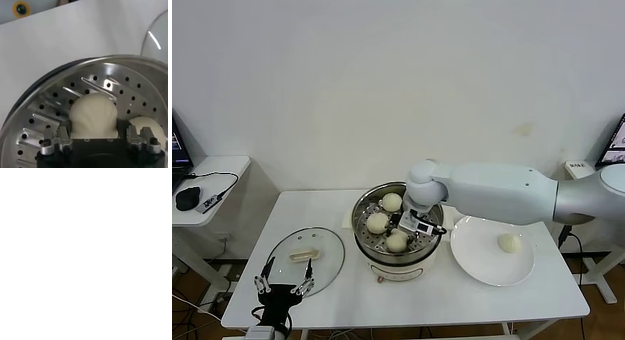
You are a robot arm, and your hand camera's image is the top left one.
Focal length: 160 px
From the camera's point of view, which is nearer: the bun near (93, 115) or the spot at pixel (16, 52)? the bun near (93, 115)
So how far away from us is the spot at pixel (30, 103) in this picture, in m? 0.214 meters
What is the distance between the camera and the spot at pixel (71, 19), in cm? 37.2 centimeters
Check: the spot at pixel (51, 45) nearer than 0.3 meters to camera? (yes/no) no
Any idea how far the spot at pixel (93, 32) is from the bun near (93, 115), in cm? 23.4 centimeters
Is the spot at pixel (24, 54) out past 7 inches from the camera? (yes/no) yes
